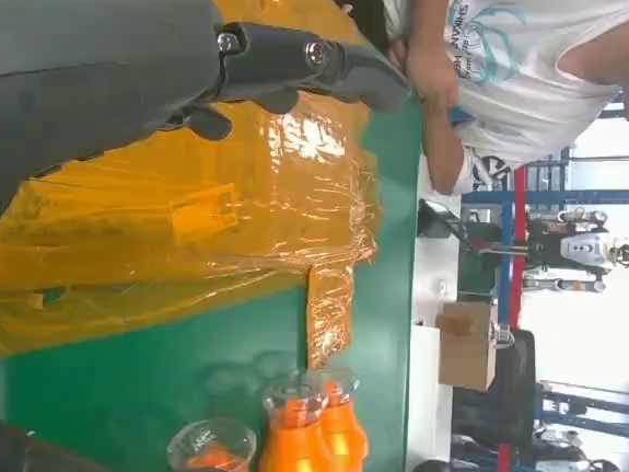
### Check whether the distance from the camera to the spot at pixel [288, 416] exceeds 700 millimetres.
nope

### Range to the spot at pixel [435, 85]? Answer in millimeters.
837

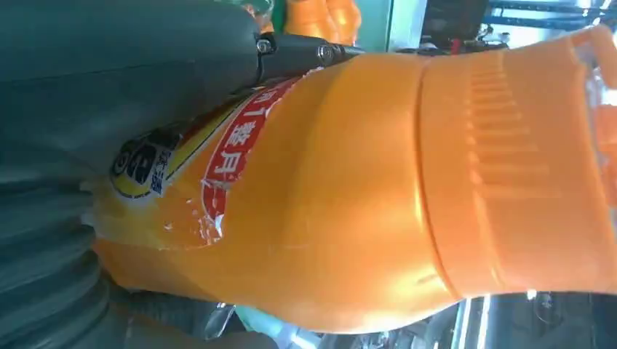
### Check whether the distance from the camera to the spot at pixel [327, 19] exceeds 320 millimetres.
yep

